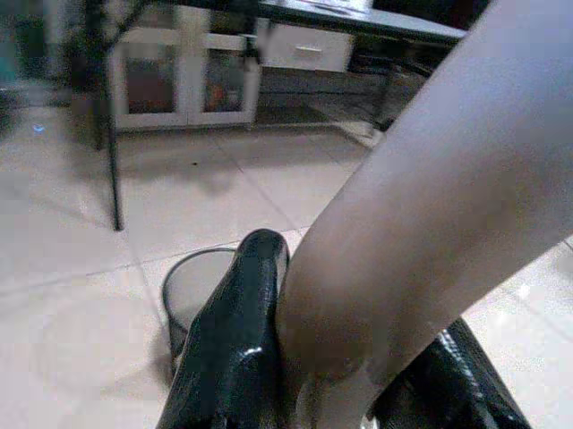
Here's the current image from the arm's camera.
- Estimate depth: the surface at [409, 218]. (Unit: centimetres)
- Roughly 6.0 cm.
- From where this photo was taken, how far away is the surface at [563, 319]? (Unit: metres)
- Approximately 1.055 m.
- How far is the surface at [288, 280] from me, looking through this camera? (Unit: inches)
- It's 2.4 in away.
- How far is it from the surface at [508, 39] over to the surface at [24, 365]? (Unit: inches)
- The distance is about 36.2 in.
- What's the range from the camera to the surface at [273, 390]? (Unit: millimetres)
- That's 55 mm.
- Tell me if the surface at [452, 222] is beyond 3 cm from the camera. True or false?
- true
